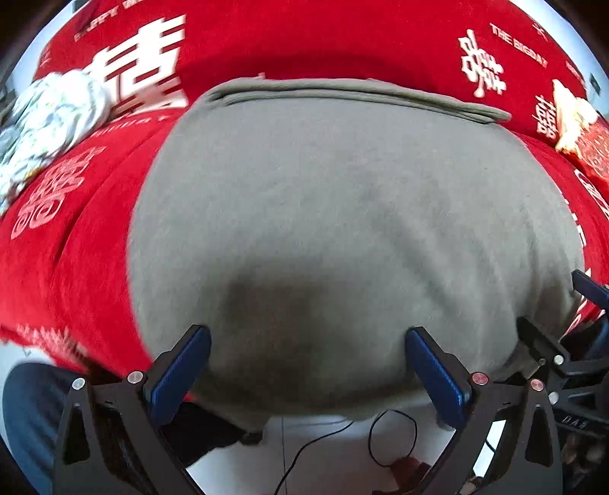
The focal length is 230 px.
Query: What's the camera's distance to pixel (x=355, y=290)?
Result: Roughly 10.3 cm
Query: Pixel (x=216, y=263) — depth?
Result: Roughly 10.4 cm
Query: Which one is farther, camera-wise: pixel (x=397, y=195) or pixel (x=433, y=331)?
Result: Pixel (x=397, y=195)
Query: Give the depth of pixel (x=487, y=285) relative to the camera.
Result: Roughly 9.9 cm
Query: If I drew a straight line from pixel (x=216, y=263) to pixel (x=373, y=152), how long would it be?
Result: Roughly 11.4 cm
